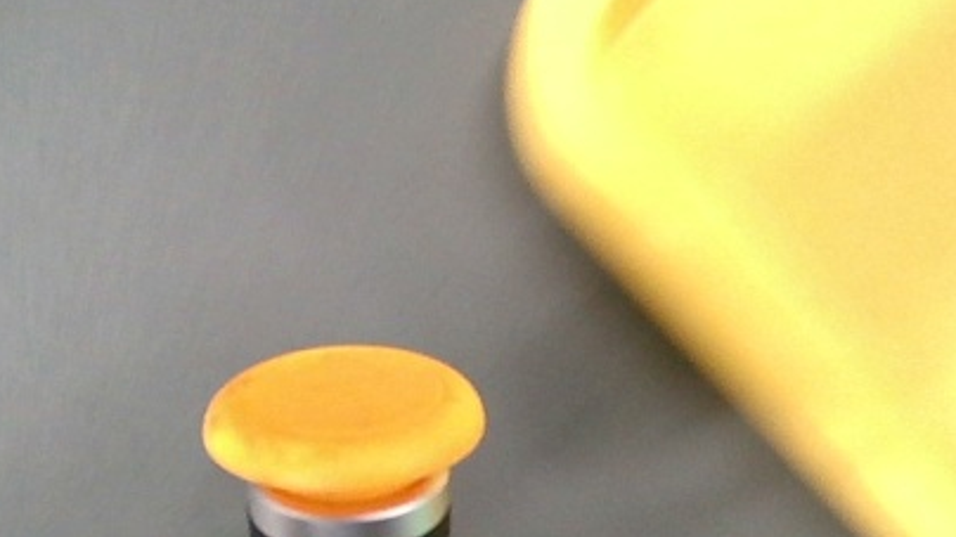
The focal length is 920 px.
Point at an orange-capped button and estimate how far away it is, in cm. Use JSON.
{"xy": [339, 431], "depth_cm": 11.7}
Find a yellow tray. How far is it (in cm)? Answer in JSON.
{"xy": [834, 48], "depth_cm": 21.1}
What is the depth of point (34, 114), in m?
0.224
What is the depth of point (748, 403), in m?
0.221
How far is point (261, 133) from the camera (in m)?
0.224
